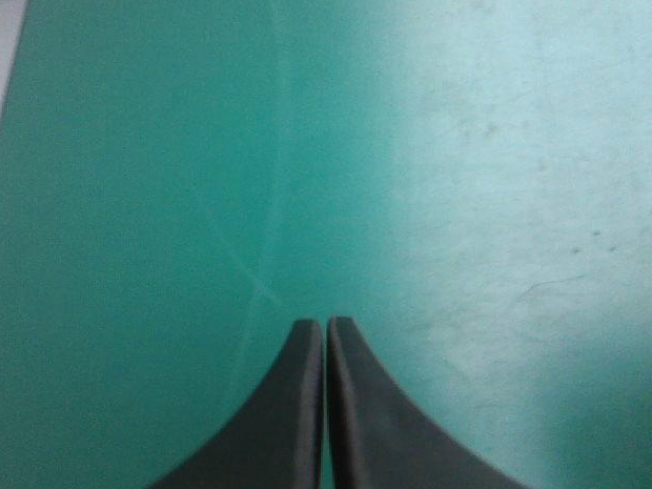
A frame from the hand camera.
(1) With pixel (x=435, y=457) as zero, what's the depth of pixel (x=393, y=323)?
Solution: My estimate is 0.211 m.
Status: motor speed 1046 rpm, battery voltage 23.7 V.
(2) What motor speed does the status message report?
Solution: 1046 rpm
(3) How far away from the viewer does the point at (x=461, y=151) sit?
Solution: It's 0.295 m away.
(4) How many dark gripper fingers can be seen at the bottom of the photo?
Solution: Two
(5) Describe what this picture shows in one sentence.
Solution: Two dark, pointed gripper fingers reach up from the bottom edge over a smooth teal-green surface with faint lines, scuffs and a bright patch of glare.
